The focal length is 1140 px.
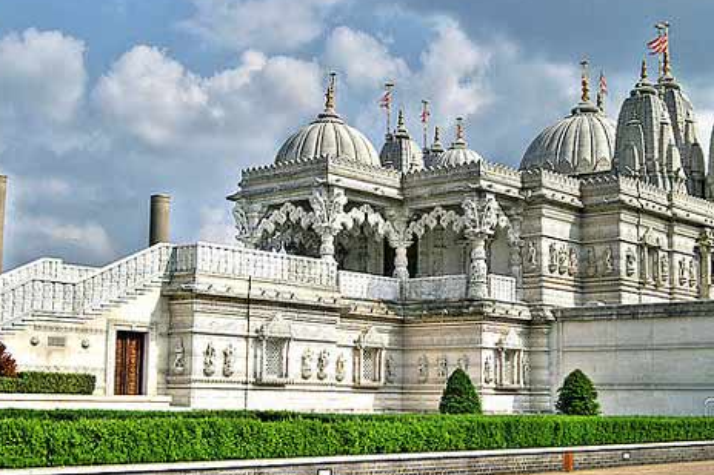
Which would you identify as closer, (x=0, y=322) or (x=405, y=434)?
(x=405, y=434)

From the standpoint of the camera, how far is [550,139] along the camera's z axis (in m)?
63.7

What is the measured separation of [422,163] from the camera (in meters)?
71.1

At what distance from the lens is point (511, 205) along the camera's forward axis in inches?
2059

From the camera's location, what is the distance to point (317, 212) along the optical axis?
4911 cm

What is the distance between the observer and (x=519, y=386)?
48823mm

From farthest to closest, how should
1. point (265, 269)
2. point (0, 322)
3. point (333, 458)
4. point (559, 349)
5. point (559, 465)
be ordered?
1. point (559, 349)
2. point (265, 269)
3. point (0, 322)
4. point (559, 465)
5. point (333, 458)

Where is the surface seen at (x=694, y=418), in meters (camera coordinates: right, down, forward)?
(10.24, 5.50, 34.53)

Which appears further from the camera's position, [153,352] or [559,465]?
[153,352]

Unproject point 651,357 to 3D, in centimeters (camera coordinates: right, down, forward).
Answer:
(1204, 490, 4659)

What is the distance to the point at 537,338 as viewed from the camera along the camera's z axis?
1965 inches

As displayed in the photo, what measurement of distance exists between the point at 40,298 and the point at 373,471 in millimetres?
15788

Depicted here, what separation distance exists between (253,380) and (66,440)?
21358 mm

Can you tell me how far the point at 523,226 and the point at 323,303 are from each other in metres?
13.2

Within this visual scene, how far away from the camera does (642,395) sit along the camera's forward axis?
153 ft

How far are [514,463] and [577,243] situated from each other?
95.2 feet

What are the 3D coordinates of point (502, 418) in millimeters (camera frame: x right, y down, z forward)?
(3576, 4465, 28041)

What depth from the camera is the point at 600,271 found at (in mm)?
53544

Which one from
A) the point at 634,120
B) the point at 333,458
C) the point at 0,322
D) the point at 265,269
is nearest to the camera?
the point at 333,458

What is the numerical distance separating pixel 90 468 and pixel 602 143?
161 ft

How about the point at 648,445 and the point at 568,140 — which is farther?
the point at 568,140

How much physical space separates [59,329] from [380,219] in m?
19.8

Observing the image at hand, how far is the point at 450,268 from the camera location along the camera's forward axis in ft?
183
